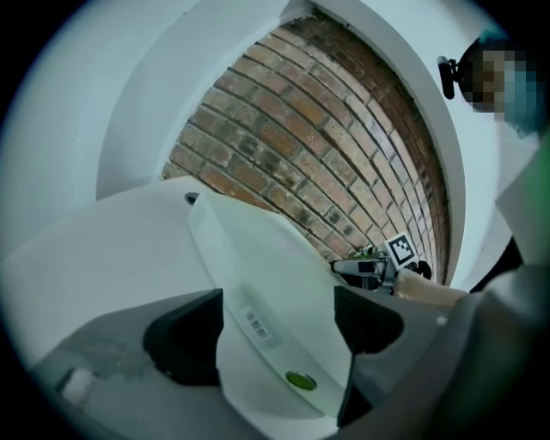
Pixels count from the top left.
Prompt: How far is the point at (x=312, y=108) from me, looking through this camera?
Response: Around 26 centimeters.

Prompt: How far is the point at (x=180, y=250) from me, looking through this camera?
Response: Around 14 centimeters.

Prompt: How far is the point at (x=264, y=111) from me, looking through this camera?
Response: Around 26 centimeters.

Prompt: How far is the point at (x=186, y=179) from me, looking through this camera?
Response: Around 27 centimeters.

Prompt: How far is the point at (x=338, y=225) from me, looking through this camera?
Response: Around 40 centimeters.

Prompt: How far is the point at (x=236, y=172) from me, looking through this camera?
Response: Around 31 centimeters.

